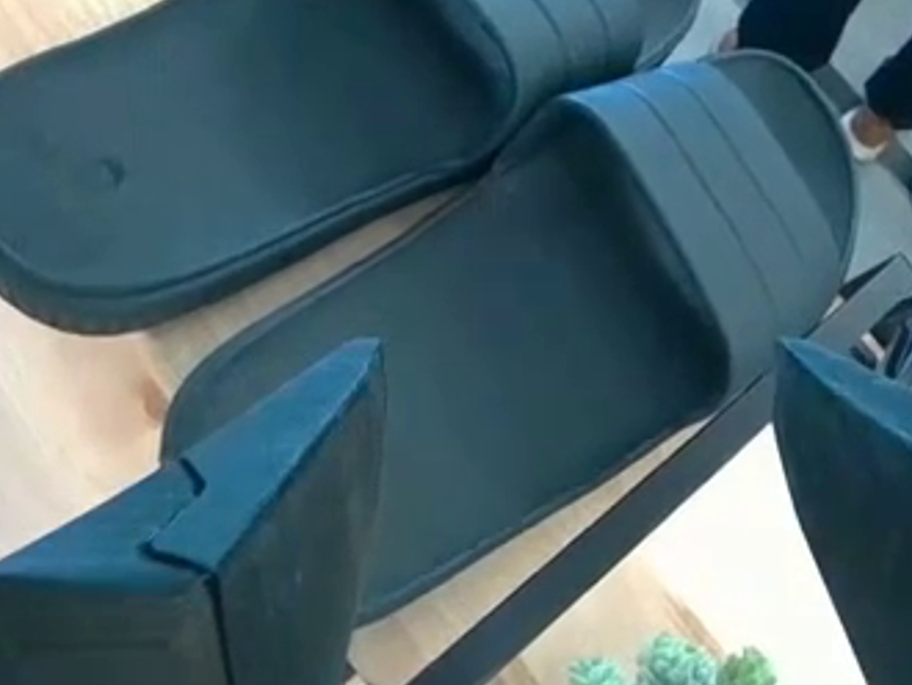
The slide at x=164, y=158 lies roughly 15.9 cm from the fingertips.
